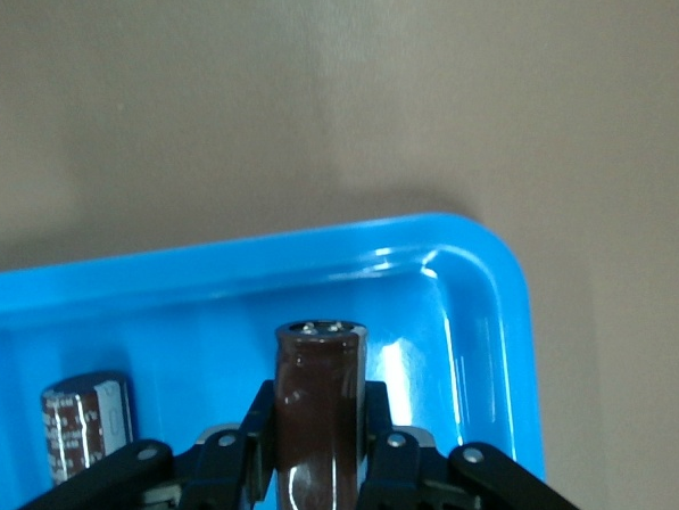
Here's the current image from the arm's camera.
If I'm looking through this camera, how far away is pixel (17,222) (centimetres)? 18.9 cm
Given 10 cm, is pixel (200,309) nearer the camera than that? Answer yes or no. No
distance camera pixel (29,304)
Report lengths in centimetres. 16.1 cm
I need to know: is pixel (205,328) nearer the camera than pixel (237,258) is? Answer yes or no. No
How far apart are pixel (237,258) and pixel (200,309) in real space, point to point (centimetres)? 4.5 cm
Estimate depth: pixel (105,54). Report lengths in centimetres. 18.3 cm
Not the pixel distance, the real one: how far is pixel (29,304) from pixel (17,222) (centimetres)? 4.9 cm
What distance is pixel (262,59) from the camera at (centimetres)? 18.5 cm
